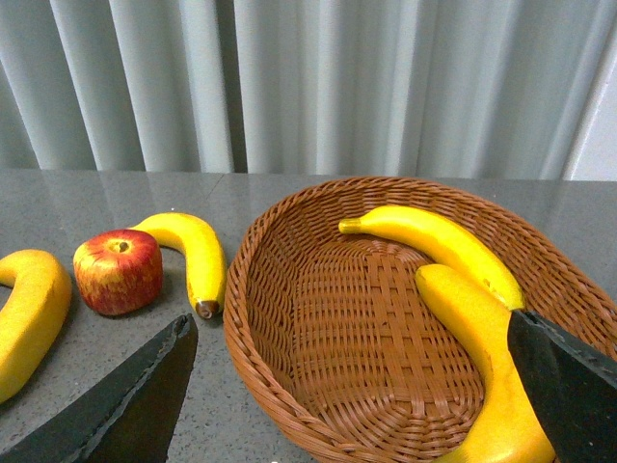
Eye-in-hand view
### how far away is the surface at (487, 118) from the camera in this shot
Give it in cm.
I'd estimate 59.3 centimeters.

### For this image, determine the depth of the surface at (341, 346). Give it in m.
About 0.288 meters.

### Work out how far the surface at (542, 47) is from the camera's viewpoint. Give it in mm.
I'd estimate 547 millimeters.

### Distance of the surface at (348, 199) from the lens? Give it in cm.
I'd say 42.3 centimeters.

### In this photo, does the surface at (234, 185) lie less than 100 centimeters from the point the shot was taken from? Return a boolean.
True

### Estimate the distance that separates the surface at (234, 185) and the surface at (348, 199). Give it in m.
Straight line: 0.235 meters.

